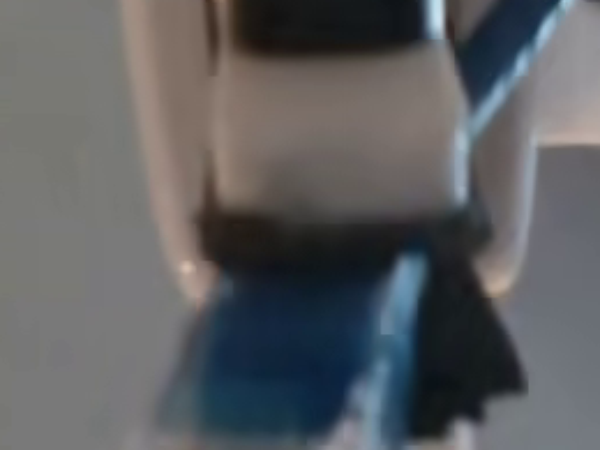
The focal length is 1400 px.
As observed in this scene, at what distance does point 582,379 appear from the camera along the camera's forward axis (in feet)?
5.647

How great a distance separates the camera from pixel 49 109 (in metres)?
1.818

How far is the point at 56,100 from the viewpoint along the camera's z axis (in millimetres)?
1825

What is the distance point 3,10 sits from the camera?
1847 millimetres

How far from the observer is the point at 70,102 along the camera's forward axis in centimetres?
182.9

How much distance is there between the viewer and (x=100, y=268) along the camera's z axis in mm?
1624
